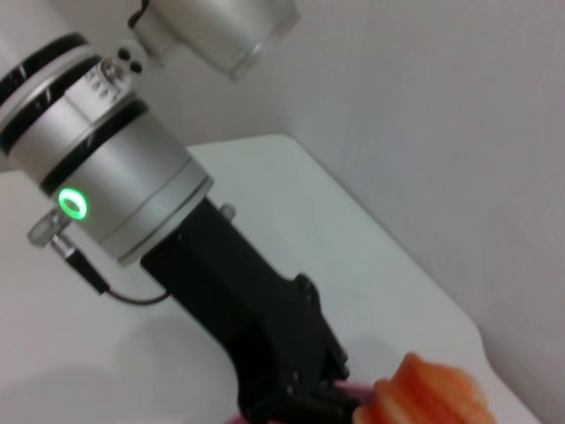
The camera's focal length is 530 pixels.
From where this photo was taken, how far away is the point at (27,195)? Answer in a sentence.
The estimated depth of the point at (27,195) from the camera is 58.5 centimeters.
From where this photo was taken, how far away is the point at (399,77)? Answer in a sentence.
The estimated depth of the point at (399,77) from the camera is 50.6 centimeters.
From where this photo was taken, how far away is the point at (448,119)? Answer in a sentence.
The estimated depth of the point at (448,119) from the camera is 46.5 centimeters.
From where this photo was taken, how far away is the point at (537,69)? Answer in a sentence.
The estimated depth of the point at (537,69) from the camera is 38.4 centimeters.
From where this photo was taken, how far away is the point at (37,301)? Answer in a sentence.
The estimated depth of the point at (37,301) from the camera is 46.4 centimeters.
